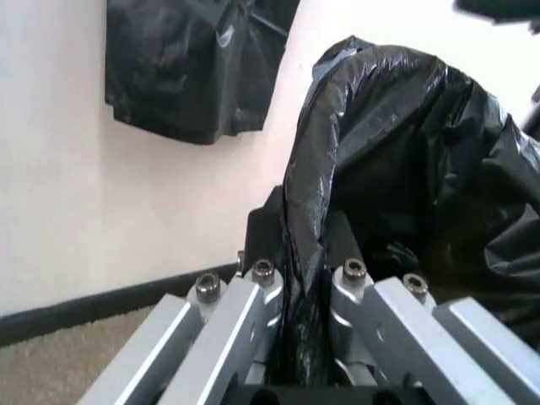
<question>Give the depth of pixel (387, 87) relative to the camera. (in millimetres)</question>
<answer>149 mm</answer>
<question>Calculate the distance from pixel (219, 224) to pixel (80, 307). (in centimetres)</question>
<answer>28.5 cm</answer>
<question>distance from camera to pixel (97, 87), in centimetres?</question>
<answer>35.7 cm</answer>
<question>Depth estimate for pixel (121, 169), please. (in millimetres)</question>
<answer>426 mm</answer>
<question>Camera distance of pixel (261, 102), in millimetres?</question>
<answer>473 mm</answer>
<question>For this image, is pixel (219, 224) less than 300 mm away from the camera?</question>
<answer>No</answer>
